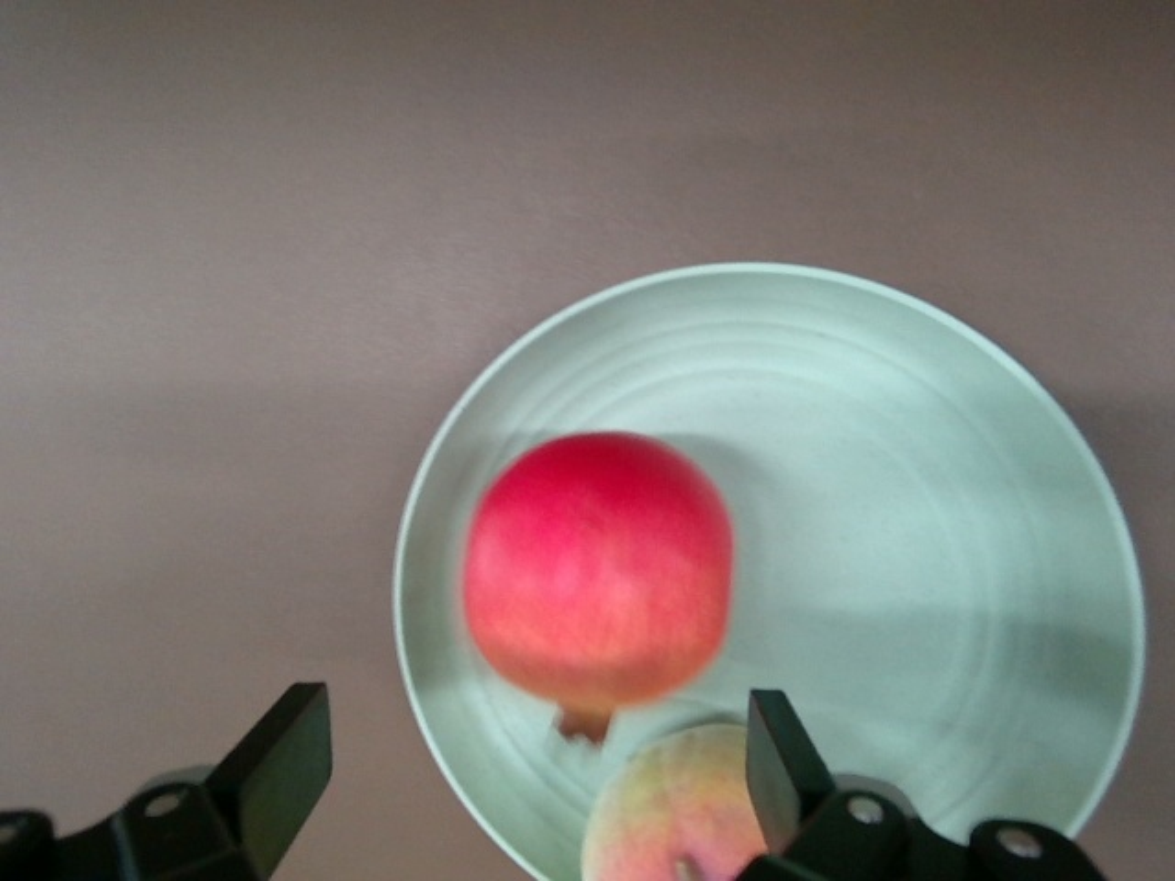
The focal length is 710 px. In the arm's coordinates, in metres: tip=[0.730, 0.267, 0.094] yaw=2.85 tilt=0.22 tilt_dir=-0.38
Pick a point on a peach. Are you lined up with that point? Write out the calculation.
Peach: at (689, 815)
Spot straight below the gripper: (566, 666)
Error right in the picture ≈ 0.031 m
Error up in the picture ≈ -0.048 m
Picture right, in the arm's axes = (cos(yaw), sin(yaw)) = (cos(2.85), sin(2.85)) = (-0.958, 0.287)
Picture up, in the arm's axes = (-sin(yaw), cos(yaw)) = (-0.287, -0.958)
Move = error right × picture right + error up × picture up = 0.031 × (-0.958, 0.287) + (-0.048) × (-0.287, -0.958) = (-0.016, 0.055) m
Goal = tip + move = (0.730, 0.267) + (-0.016, 0.055) = (0.714, 0.322) m
Distance to move = √((-0.016)² + 0.055²) = 0.057 m
Lined up (within 0.02 m)? 0.057 ≥ 0.02, so no
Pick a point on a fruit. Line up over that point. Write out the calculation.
Fruit: at (597, 568)
Spot straight below the gripper: (566, 666)
Error right in the picture ≈ 0.009 m
Error up in the picture ≈ 0.027 m
Picture right, in the arm's axes = (cos(yaw), sin(yaw)) = (cos(2.85), sin(2.85)) = (-0.958, 0.287)
Picture up, in the arm's axes = (-sin(yaw), cos(yaw)) = (-0.287, -0.958)
Move = error right × picture right + error up × picture up = 0.009 × (-0.958, 0.287) + 0.027 × (-0.287, -0.958) = (-0.016, -0.023) m
Goal = tip + move = (0.730, 0.267) + (-0.016, -0.023) = (0.714, 0.244) m
Distance to move = √((-0.016)² + (-0.023)²) = 0.028 m
Lined up before the move (within 0.02 m)? 0.028 ≥ 0.02, so no
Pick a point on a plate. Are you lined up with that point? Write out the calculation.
Plate: at (918, 498)
Spot straight below the gripper: (566, 666)
Error right in the picture ≈ 0.100 m
Error up in the picture ≈ 0.034 m
Picture right, in the arm's axes = (cos(yaw), sin(yaw)) = (cos(2.85), sin(2.85)) = (-0.958, 0.287)
Picture up, in the arm's axes = (-sin(yaw), cos(yaw)) = (-0.287, -0.958)
Move = error right × picture right + error up × picture up = 0.100 × (-0.958, 0.287) + 0.034 × (-0.287, -0.958) = (-0.106, -0.004) m
Goal = tip + move = (0.730, 0.267) + (-0.106, -0.004) = (0.624, 0.263) m
Distance to move = √((-0.106)² + (-0.004)²) = 0.106 m
Lined up (within 0.02 m)? 0.106 ≥ 0.02, so no
